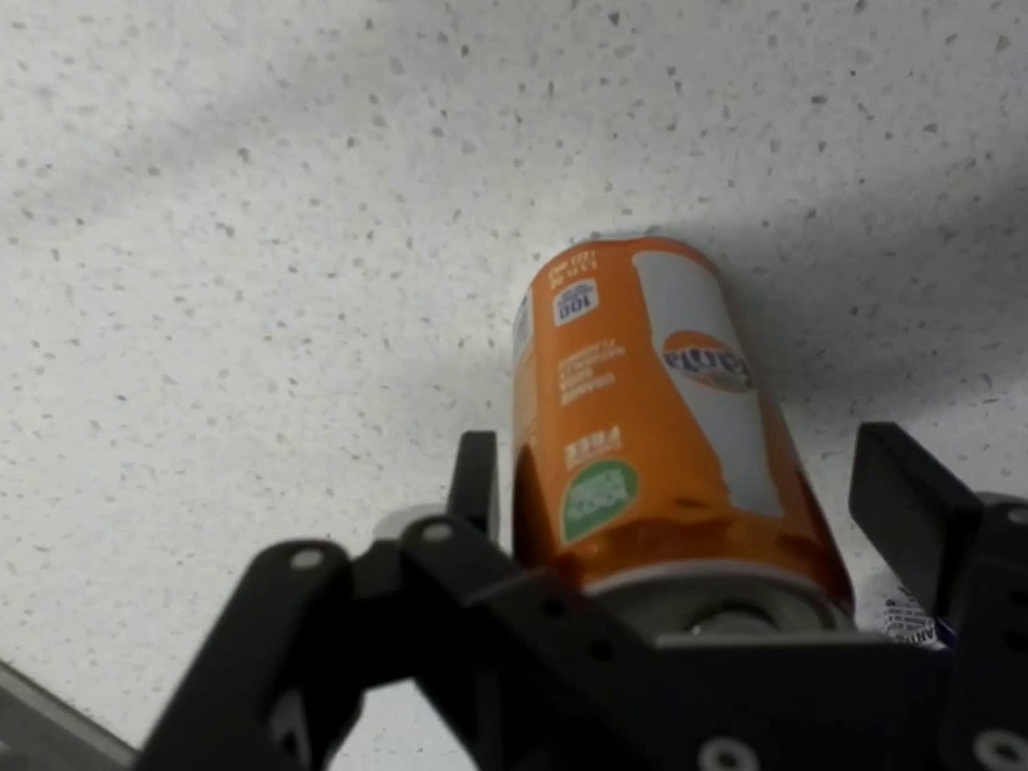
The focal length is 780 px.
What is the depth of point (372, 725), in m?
0.321
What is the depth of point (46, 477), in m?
0.236
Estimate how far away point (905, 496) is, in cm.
14.1
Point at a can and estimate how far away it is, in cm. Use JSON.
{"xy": [666, 510], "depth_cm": 12.2}
